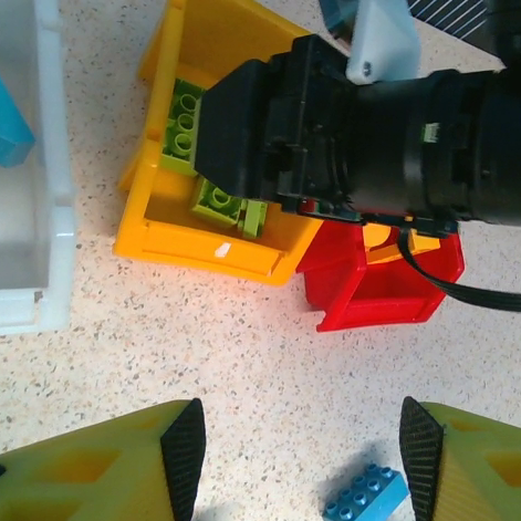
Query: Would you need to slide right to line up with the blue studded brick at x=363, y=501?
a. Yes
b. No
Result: a
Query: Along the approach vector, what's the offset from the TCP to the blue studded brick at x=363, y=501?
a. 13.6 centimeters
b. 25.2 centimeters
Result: a
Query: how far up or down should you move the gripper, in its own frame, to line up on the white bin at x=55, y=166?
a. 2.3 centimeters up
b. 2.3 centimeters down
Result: a
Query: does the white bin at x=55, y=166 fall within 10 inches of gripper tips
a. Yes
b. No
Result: a
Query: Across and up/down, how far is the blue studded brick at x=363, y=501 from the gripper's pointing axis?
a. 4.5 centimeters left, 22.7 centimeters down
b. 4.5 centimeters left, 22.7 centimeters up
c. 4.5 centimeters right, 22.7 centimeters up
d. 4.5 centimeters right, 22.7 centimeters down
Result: d
